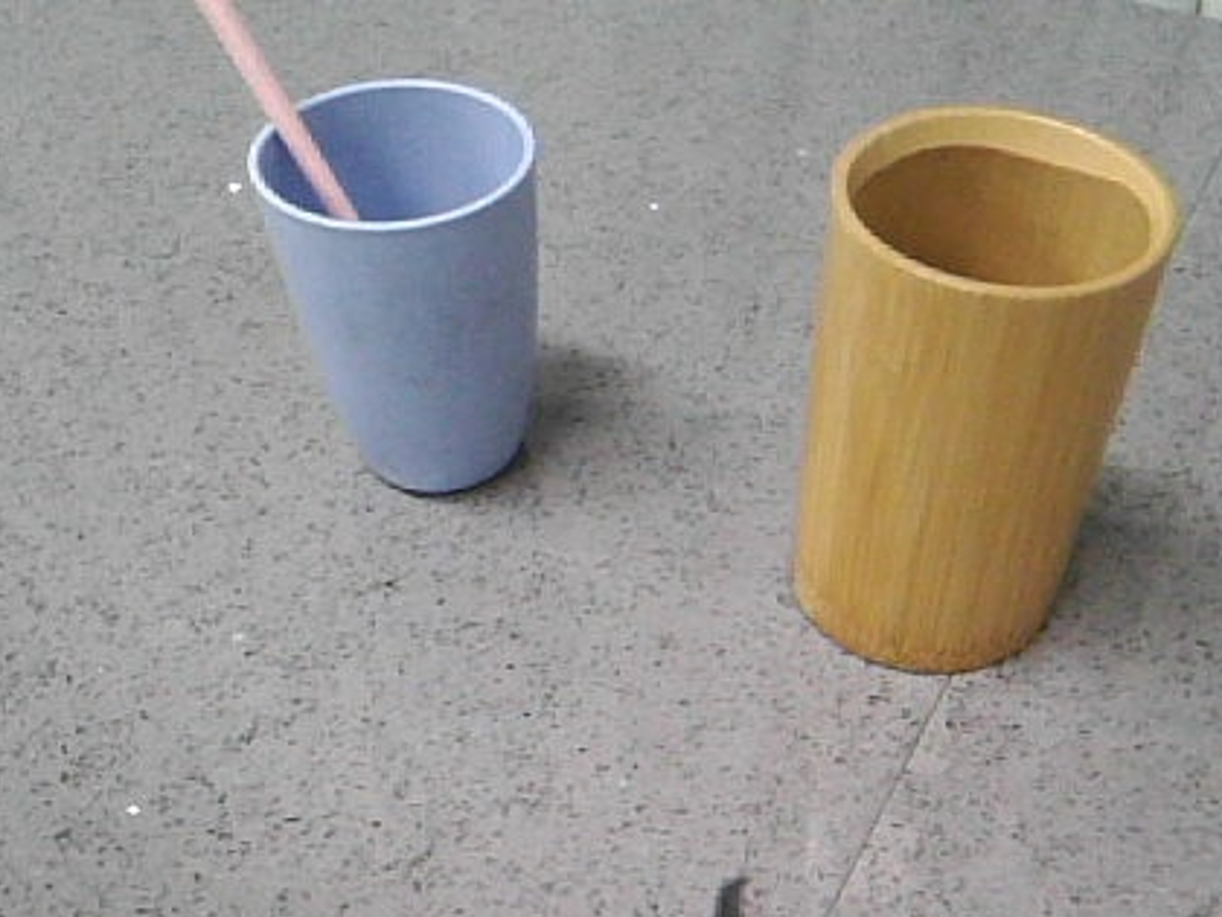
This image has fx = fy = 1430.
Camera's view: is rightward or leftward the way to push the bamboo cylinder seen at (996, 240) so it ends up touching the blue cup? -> leftward
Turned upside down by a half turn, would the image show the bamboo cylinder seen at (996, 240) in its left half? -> yes
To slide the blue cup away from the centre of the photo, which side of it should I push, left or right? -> right
